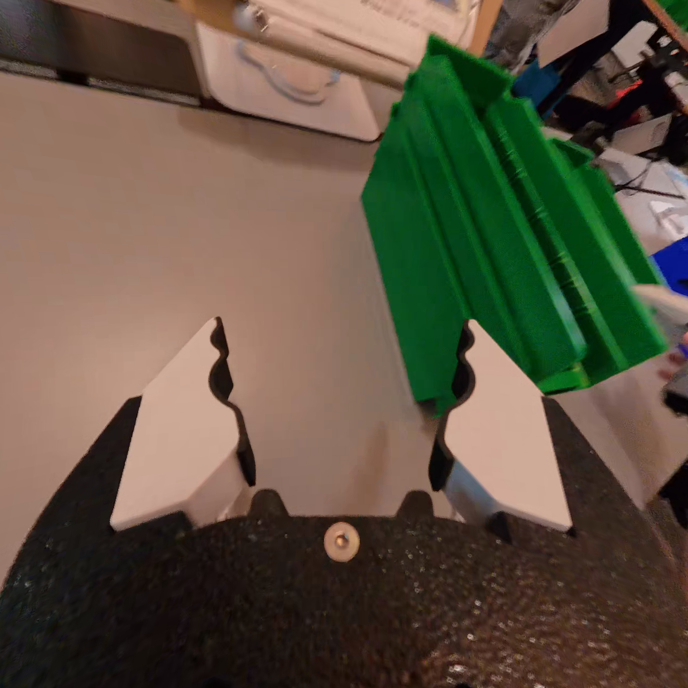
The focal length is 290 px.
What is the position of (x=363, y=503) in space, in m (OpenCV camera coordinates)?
(0.016, 0.128, 0.231)

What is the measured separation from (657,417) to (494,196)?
1.696ft

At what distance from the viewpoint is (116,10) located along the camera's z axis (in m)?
0.31

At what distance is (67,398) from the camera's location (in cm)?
18.4

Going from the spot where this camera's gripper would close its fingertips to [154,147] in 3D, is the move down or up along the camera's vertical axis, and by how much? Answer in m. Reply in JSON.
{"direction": "up", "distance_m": 0.173}

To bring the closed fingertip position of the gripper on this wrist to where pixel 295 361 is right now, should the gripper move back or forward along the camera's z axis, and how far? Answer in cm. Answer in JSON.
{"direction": "forward", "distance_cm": 10.1}

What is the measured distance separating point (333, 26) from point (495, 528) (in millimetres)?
379

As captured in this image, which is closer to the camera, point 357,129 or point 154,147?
point 154,147

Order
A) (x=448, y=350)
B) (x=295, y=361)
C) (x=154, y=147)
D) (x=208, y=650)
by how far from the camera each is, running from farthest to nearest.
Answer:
1. (x=154, y=147)
2. (x=295, y=361)
3. (x=448, y=350)
4. (x=208, y=650)

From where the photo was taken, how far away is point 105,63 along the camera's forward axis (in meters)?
0.28

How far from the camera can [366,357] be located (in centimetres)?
28.3

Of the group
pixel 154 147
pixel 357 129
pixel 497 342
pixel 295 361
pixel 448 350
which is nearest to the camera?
pixel 497 342

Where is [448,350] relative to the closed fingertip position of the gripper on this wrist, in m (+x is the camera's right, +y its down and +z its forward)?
(0.084, 0.020, 0.079)

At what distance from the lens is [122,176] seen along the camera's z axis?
0.25 metres

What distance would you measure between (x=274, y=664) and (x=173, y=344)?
22.2 centimetres

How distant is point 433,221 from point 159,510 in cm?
24.5

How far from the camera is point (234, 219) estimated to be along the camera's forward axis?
0.28 metres

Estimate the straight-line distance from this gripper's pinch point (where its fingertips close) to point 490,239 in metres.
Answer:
0.12

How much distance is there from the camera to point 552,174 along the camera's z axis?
244 millimetres

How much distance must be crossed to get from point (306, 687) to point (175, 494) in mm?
41

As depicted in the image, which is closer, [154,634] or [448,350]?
[154,634]

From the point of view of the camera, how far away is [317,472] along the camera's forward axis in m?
0.23

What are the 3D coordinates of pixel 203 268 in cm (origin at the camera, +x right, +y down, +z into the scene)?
(-12.2, -6.5, 25.0)

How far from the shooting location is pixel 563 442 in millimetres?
72

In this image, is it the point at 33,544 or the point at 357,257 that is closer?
the point at 33,544

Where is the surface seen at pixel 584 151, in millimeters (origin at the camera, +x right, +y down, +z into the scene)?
(376, -301, 451)

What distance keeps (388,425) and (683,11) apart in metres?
3.82
